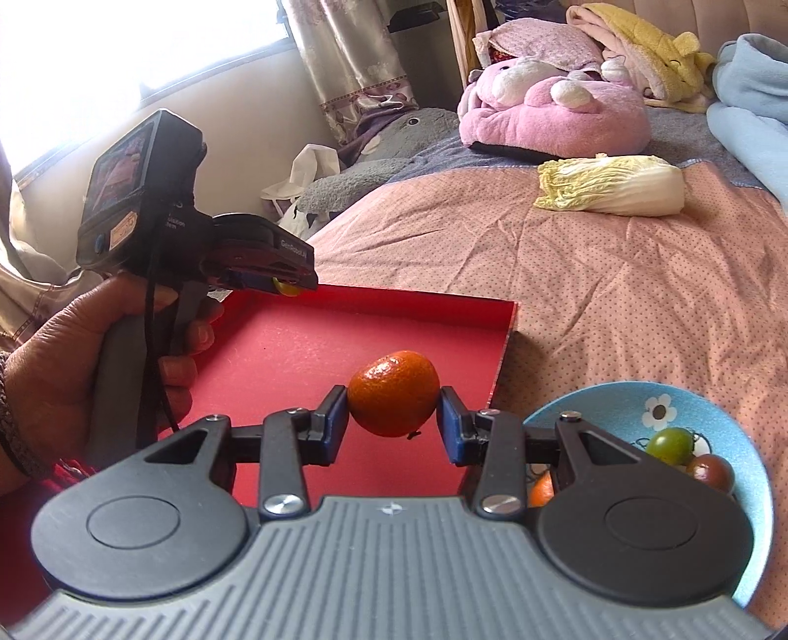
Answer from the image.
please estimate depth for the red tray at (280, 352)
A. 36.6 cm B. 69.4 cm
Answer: A. 36.6 cm
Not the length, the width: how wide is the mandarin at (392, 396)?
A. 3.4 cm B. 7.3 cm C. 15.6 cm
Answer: A. 3.4 cm
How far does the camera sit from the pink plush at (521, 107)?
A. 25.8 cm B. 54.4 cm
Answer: B. 54.4 cm
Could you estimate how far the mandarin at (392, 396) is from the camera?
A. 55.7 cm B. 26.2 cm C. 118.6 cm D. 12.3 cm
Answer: D. 12.3 cm
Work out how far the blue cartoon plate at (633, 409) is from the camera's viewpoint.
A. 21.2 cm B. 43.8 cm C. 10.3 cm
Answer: A. 21.2 cm
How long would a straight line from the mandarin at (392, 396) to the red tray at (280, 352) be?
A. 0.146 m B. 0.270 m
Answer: B. 0.270 m
